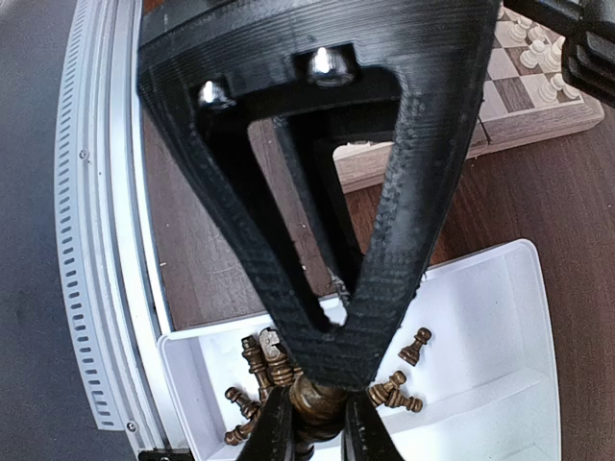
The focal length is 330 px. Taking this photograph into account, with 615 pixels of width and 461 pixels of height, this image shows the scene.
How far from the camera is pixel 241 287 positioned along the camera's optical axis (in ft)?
0.800

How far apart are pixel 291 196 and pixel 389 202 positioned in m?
0.203

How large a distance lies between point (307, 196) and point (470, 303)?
18.0 centimetres

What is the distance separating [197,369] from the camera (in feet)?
0.768

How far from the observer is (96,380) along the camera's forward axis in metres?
0.245

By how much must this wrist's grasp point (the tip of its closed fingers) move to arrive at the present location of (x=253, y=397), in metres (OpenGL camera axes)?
(-0.047, -0.076, -0.134)

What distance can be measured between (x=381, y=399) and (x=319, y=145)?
0.602 feet

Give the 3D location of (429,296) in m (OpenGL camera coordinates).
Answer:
(0.084, -0.049, -0.223)

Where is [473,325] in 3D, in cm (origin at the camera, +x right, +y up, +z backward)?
(12.0, -7.2, -21.6)

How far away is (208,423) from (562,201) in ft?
1.133

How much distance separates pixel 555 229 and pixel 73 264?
1.456 ft

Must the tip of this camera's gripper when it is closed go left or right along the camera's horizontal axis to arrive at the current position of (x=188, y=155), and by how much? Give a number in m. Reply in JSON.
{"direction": "left", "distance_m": 0.025}

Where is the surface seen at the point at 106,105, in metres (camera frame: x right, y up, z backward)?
(-0.222, 0.132, -0.285)

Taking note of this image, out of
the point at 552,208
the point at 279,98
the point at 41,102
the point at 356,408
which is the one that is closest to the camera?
the point at 279,98

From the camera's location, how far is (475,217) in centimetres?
23.0

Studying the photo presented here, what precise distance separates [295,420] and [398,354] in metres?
0.150

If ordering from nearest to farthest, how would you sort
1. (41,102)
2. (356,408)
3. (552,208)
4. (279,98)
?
(279,98), (356,408), (552,208), (41,102)

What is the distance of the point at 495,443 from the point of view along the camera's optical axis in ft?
0.651

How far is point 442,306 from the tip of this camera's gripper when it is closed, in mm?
159

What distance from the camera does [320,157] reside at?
101mm

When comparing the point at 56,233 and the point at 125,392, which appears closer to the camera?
the point at 125,392

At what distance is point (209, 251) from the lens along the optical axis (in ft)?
0.824

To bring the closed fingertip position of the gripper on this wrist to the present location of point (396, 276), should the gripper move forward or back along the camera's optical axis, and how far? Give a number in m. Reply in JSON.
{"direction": "back", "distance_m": 0.039}

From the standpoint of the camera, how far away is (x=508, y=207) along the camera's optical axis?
8.95 inches

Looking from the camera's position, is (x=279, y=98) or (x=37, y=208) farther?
(x=37, y=208)

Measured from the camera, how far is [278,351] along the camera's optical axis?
217 mm
